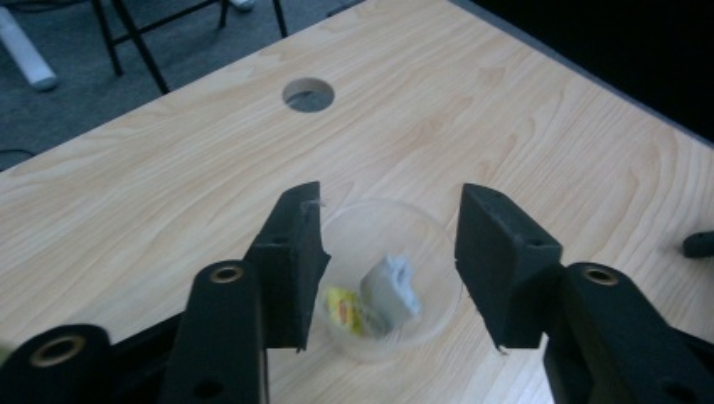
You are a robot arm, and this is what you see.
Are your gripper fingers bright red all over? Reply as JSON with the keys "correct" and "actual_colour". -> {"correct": false, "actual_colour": "black"}
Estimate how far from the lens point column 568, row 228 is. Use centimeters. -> 29.2
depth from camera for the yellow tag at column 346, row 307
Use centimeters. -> 23.3
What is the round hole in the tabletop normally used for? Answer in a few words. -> Passing cables through the desk.
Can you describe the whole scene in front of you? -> My two dark gripper fingers are over a light wood-grain table, with a round, translucent container between them. Inside it are a crumpled pale item and something small and yellow. Beyond the table there is a dark grey floor with some thin black legs standing on it.
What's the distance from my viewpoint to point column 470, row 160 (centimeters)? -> 32.3
